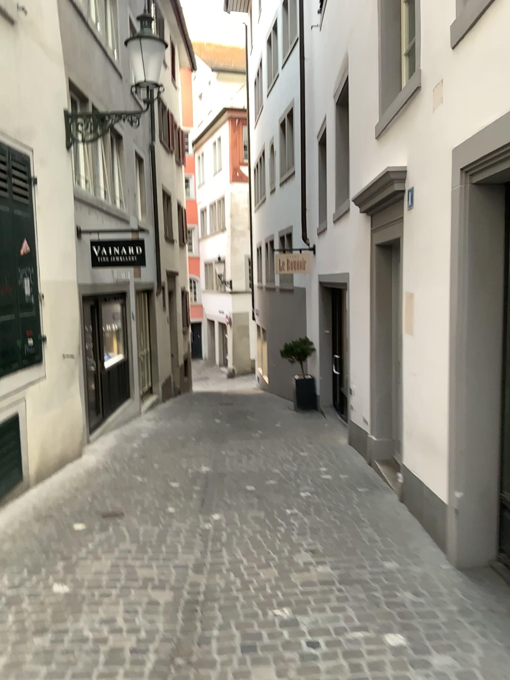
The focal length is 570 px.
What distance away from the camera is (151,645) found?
8.72 ft

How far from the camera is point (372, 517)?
4.36 metres

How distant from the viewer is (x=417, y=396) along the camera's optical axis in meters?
4.31

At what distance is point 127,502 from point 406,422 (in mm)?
2460

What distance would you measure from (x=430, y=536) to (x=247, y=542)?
126 centimetres

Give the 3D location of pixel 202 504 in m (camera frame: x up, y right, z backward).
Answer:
(-1.43, -0.46, -4.86)

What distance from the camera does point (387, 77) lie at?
15.5 feet

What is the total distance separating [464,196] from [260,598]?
2.49 metres

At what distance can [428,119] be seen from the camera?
3.72 meters

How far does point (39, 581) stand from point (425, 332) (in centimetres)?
298

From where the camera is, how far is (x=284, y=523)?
14.3ft

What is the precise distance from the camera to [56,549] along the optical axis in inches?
151

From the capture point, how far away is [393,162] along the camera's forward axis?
462 centimetres

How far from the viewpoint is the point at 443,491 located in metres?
3.60

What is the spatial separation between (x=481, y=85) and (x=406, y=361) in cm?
225

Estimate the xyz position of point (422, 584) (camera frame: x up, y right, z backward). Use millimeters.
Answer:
(-1383, 933, -3189)

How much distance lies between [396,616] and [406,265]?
8.47ft

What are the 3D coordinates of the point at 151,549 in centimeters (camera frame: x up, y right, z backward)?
(-143, -71, -385)
